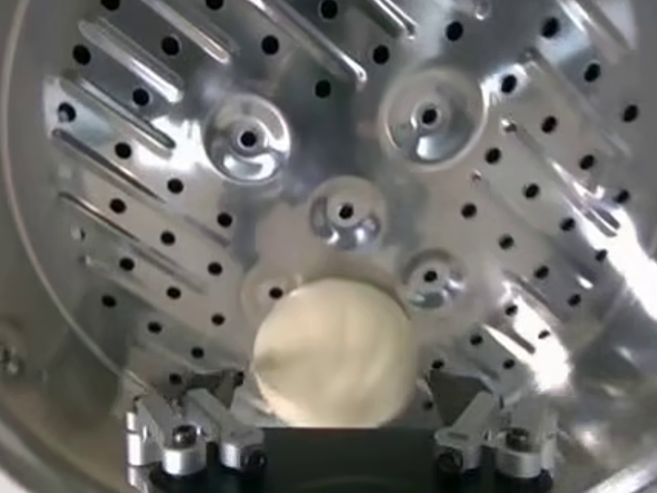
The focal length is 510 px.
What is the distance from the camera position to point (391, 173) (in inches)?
8.46

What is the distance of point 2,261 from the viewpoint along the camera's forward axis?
0.193 metres

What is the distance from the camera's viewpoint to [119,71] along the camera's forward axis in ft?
0.627

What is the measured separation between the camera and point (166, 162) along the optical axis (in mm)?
208

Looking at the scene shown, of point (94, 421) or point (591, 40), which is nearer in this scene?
point (591, 40)

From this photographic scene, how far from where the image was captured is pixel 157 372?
10.01 inches

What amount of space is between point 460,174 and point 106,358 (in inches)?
7.28

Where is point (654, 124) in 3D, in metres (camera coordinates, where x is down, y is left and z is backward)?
(-0.048, -0.129, -0.205)

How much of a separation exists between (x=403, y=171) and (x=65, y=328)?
6.55 inches

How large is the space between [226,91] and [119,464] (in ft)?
0.561

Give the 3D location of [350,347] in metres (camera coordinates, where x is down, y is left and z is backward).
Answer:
(0.045, -0.009, -0.224)

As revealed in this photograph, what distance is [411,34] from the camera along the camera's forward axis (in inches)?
7.55

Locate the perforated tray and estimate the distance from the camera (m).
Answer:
(336, 131), 0.207 m

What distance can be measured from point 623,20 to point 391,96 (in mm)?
87

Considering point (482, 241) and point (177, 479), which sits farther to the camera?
point (482, 241)

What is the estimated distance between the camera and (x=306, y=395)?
9.51 inches

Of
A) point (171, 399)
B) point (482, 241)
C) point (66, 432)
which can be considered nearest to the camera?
point (171, 399)

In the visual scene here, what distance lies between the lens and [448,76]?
198mm
